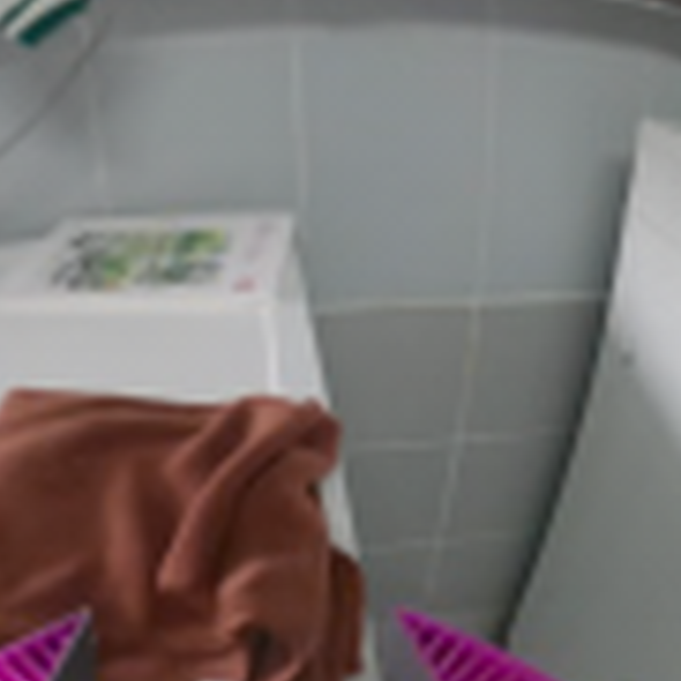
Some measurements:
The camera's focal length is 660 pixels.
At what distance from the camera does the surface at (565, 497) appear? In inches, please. Depth: 31.4 inches.
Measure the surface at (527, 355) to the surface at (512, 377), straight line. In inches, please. The distance is about 1.4 inches.
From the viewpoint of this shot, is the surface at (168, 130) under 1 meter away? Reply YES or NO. YES
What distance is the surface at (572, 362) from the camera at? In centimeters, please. The camera is 82.0 centimeters from the surface at (572, 362).
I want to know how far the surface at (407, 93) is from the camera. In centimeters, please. 62.2 centimeters.
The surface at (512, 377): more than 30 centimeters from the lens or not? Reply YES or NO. YES
